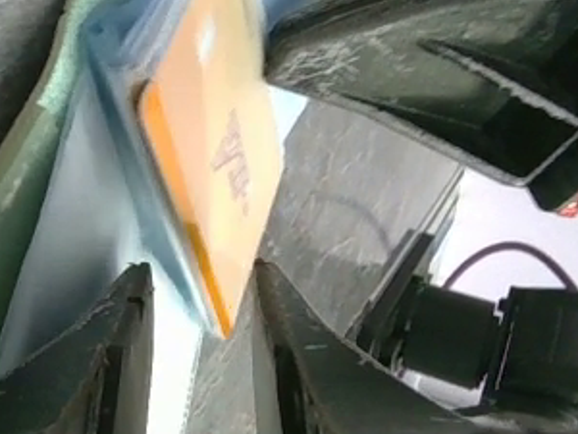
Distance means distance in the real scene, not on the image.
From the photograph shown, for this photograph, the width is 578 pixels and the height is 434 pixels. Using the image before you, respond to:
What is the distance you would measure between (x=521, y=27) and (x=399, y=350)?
0.352 meters

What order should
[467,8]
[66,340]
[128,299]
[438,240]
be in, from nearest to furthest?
[66,340] < [128,299] < [467,8] < [438,240]

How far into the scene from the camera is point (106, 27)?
11.9 centimetres

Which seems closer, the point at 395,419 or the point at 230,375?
the point at 395,419

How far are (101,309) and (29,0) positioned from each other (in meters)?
0.050

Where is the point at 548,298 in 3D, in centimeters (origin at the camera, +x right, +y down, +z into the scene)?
(16.4, 5.1, 50.3)

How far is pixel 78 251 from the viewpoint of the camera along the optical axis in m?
0.133

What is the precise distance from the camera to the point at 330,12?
0.173m

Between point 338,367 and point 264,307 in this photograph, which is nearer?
point 338,367

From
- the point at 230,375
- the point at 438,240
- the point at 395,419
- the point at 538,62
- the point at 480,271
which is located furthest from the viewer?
the point at 480,271

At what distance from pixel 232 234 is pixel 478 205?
67.9 cm

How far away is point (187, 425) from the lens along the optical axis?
0.221 metres

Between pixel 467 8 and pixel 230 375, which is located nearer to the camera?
pixel 467 8

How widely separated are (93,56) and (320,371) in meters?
0.061

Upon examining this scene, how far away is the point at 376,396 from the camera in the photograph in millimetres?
89

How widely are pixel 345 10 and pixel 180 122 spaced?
5.9 cm

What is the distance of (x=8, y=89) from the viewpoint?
0.109 meters

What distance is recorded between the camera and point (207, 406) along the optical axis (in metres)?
0.232

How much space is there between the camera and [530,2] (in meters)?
0.176

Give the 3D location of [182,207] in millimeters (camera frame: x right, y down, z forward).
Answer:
(-21, -2, 143)

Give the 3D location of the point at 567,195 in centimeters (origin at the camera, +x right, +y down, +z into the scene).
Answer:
(7.1, -0.6, 20.2)

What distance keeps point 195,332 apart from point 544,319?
0.350 m

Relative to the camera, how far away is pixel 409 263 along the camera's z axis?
0.560 metres
